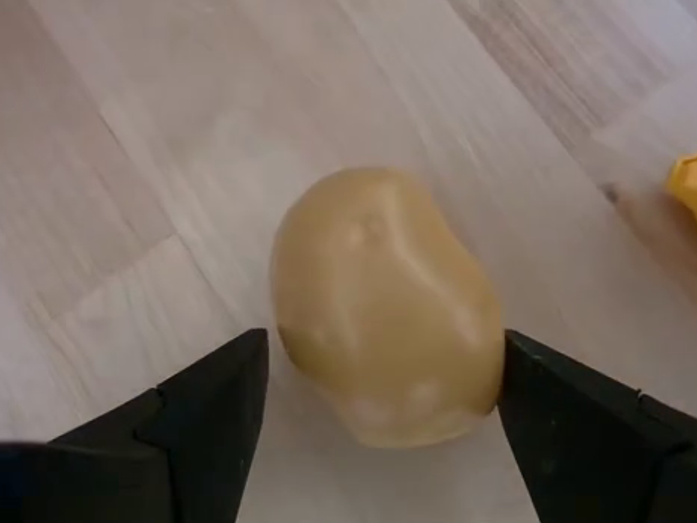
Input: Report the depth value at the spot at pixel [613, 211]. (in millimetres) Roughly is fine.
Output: 120
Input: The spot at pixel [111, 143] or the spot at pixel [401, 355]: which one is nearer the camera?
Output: spot at pixel [401, 355]
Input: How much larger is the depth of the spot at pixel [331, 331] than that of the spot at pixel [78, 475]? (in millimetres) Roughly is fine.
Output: 53
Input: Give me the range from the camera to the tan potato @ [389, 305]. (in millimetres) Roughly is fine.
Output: 93
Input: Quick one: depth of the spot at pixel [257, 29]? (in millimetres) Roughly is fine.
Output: 132
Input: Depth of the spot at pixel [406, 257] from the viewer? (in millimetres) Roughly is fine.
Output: 95
